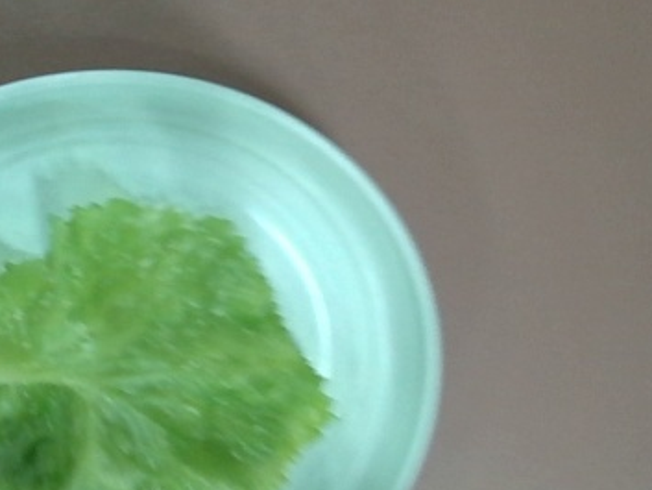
**What distance separates point (213, 93) from the camera, in cm?**
18.9 centimetres

**If you stretched a string from point (41, 226) straight to point (8, 61), how long would it be, in cm?**
4.7 centimetres

**What depth does the camera see point (580, 355) at, in cm?**
29.0 centimetres

**Of point (8, 61) and point (525, 416), is the latter farther from the camera?**
yes

**how much further is point (556, 233) than point (41, 226) from the cam
(Unit: cm)**
6.6 centimetres

**Estimate the camera's range to point (309, 198). (Unit: cm)**
22.2 centimetres

**How far off is point (525, 416) from point (309, 198), in cm?**
13.7 centimetres

**What is the true 3D distance from point (580, 355) to point (213, 93), in cm?**
18.6 centimetres

